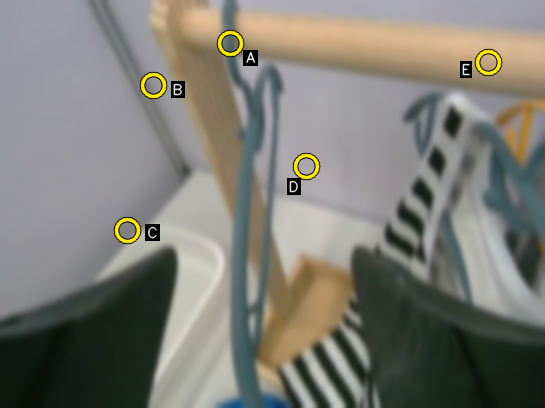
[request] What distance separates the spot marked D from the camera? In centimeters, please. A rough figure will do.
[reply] 78 cm
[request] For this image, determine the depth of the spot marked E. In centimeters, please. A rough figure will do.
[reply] 16 cm
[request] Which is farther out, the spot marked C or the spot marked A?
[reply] the spot marked C
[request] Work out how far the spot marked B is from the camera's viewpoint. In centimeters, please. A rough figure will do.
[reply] 83 cm
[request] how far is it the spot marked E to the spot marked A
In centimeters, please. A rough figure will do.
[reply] 14 cm
